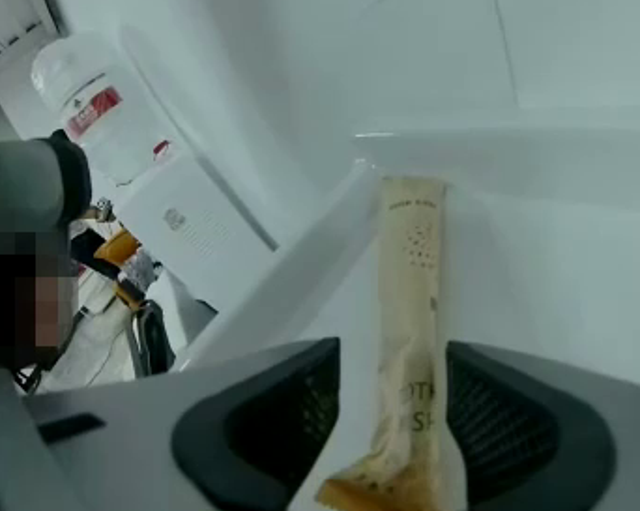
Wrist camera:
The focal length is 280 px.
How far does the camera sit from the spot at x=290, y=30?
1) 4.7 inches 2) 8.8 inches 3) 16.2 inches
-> 2
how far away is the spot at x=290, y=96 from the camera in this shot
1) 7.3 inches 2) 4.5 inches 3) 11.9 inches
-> 3
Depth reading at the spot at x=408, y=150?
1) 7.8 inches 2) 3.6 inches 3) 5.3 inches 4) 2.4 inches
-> 1
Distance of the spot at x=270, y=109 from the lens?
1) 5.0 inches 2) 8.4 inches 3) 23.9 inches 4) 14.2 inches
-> 4
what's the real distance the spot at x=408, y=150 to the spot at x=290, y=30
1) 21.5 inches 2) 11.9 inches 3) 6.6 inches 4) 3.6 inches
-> 3
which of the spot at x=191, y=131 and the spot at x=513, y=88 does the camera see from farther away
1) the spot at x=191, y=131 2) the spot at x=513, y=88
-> 1
